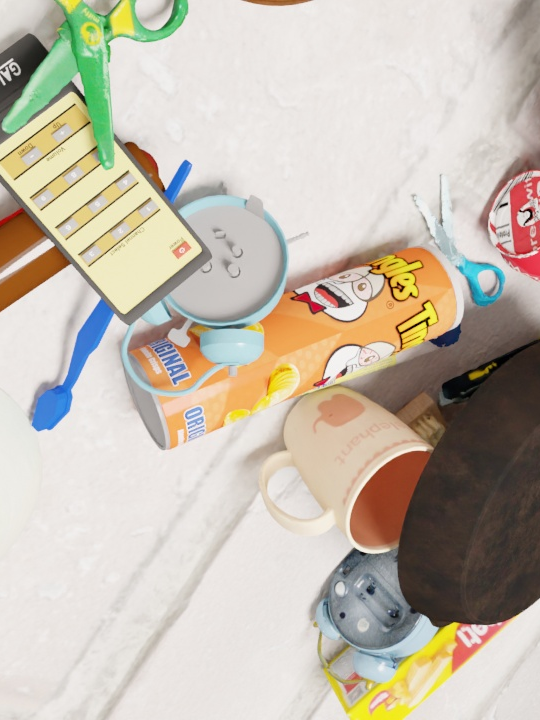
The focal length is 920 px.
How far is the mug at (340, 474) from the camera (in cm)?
62.5
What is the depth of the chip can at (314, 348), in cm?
57.7
